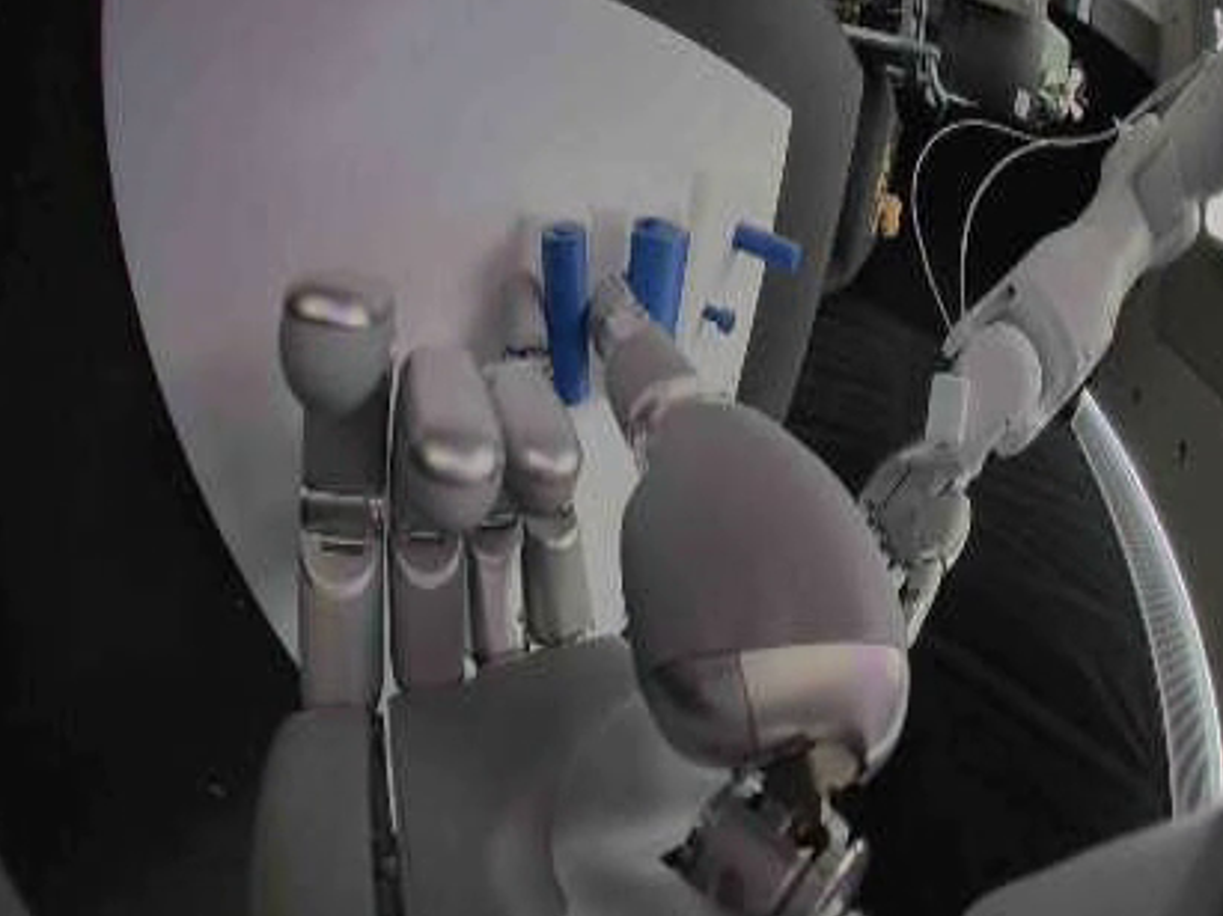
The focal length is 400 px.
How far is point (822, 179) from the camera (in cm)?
41.6
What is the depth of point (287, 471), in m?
0.10
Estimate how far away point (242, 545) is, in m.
0.09
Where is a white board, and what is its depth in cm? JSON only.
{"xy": [287, 99], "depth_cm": 6.4}
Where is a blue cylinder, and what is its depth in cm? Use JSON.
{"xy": [659, 248], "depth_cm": 14.3}
